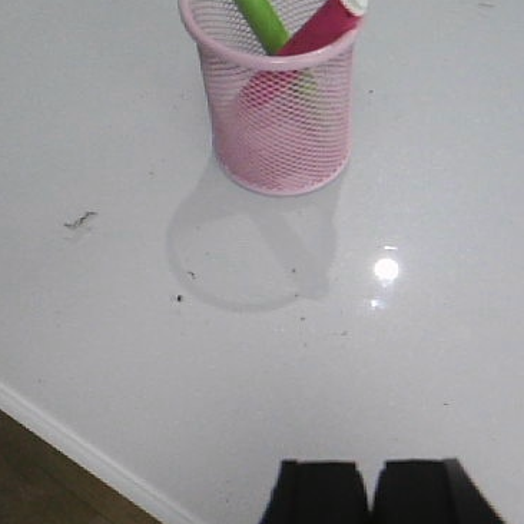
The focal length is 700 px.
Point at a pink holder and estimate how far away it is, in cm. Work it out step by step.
Location: (279, 110)
Edges: (206, 93), (349, 101)
Apparent span = √((349 − 206)² + (101 − 93)²) = 143 px
Real span ≈ 7.3 cm
Depth = focal length × real span ÷ apparent span = 700 × 7.3 ÷ 143 = 35.7 cm
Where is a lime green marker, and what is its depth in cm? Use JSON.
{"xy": [272, 36], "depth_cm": 36.7}
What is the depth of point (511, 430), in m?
0.347
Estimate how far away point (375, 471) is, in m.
0.333
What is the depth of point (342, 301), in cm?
37.5
